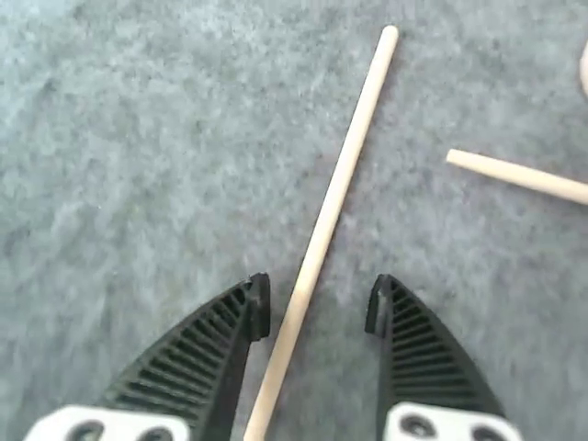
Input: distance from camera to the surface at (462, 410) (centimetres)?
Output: 8 cm.
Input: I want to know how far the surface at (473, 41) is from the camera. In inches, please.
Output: 5 in.
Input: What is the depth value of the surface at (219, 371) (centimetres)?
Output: 9 cm.
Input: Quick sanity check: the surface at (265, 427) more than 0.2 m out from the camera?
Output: Nope.
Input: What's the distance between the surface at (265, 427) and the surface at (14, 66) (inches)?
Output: 6 in.
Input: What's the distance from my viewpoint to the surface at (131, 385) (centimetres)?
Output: 8 cm.
